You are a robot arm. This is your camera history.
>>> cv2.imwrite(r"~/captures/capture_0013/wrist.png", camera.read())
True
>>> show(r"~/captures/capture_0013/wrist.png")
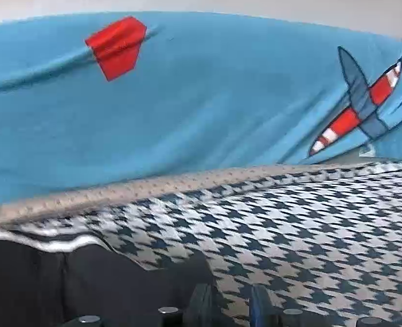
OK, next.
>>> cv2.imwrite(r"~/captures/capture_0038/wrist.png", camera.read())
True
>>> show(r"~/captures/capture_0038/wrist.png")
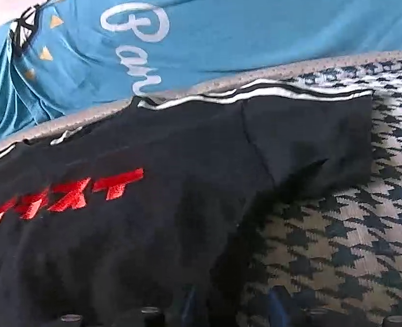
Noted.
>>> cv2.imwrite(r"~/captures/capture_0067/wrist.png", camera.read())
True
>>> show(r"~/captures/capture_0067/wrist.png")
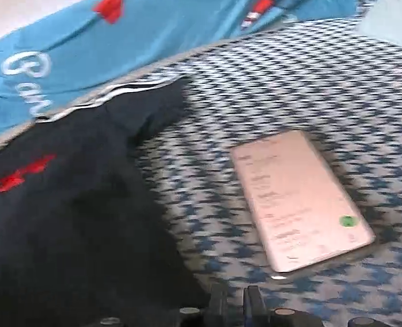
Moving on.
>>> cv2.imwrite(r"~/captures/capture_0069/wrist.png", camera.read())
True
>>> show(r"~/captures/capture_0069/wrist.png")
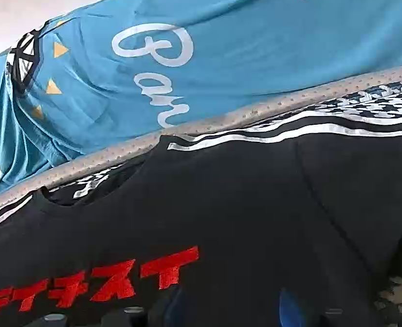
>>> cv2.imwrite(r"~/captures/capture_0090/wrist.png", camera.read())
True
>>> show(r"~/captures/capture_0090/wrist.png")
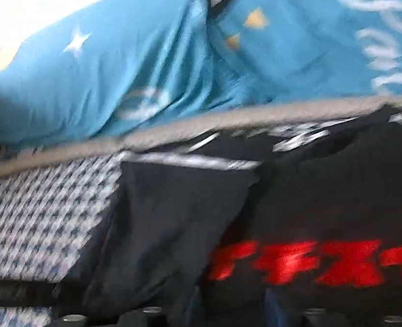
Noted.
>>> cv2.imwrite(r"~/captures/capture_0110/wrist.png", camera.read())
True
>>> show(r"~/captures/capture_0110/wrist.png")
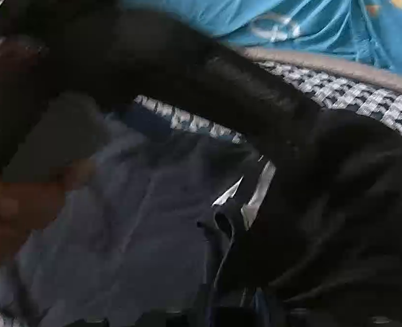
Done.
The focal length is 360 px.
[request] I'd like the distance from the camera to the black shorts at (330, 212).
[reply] 0.198m
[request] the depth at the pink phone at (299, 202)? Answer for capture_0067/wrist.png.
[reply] 0.268m
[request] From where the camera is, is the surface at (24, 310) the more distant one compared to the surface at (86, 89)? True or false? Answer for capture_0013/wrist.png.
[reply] false
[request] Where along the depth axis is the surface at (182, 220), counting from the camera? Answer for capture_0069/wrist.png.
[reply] 0.277m
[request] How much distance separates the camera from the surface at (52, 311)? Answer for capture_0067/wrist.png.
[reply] 0.254m
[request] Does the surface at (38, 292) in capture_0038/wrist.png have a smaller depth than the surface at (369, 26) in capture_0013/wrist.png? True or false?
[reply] true
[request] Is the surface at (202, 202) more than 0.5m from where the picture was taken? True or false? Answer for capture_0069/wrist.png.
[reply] false
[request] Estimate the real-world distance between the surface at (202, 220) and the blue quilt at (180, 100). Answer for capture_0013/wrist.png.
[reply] 0.119m
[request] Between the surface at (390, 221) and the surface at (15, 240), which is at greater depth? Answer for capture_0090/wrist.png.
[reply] the surface at (15, 240)
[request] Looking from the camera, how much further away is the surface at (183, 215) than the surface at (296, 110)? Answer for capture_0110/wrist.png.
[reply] 0.113m
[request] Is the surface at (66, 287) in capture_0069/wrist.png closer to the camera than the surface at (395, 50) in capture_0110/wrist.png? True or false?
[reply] true
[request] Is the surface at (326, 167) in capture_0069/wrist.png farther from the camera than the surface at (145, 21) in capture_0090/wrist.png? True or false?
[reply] false
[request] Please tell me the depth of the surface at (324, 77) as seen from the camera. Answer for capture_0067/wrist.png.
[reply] 0.448m
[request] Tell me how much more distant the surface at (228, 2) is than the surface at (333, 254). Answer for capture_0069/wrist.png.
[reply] 0.149m
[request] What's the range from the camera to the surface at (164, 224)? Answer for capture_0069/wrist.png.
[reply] 0.281m
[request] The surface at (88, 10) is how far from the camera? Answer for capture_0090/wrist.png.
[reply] 0.432m
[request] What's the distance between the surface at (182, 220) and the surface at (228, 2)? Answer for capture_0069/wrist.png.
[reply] 0.229m
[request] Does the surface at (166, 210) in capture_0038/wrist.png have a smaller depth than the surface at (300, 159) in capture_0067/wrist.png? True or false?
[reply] true
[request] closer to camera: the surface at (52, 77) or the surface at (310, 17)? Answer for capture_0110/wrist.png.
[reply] the surface at (52, 77)
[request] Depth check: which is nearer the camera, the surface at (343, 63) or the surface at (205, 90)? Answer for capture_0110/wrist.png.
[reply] the surface at (205, 90)
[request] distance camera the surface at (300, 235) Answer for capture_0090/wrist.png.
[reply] 0.241m
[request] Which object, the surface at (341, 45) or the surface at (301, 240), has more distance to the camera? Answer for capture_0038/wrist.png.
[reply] the surface at (341, 45)
